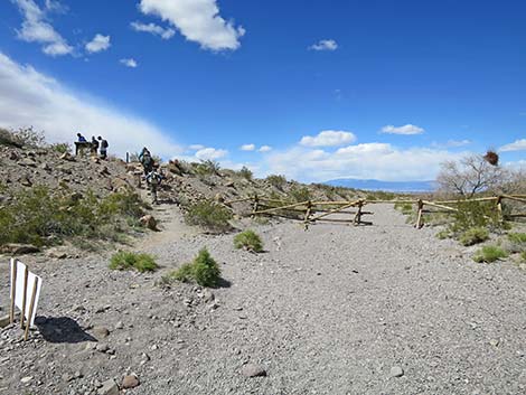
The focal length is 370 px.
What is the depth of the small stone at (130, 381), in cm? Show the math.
Endpoints: (121, 381), (140, 381)
Physical size ≈ 23.6 cm
Size in the image = 140 − 121 = 19 px
Distance = focal length × physical size / size in the image = 370 × 23.6 / 19 = 459.6 cm
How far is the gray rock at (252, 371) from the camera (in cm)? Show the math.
Endpoints: (242, 372), (265, 370)
Physical size ≈ 32.8 cm
Size in the image = √((265 − 242)² + (372 − 370)²) = 23 px
Distance = focal length × physical size / size in the image = 370 × 32.8 / 23 = 527.7 cm
